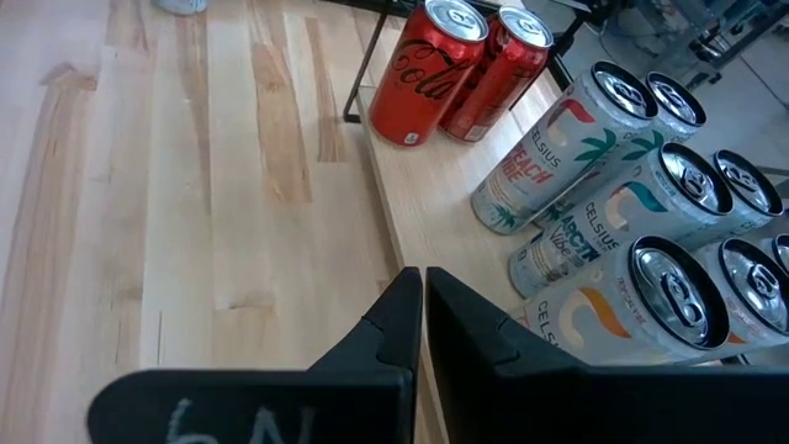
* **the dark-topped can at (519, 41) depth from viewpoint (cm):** 33
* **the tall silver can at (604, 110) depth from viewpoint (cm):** 26
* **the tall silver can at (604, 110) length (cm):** 16
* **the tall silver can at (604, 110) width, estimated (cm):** 5
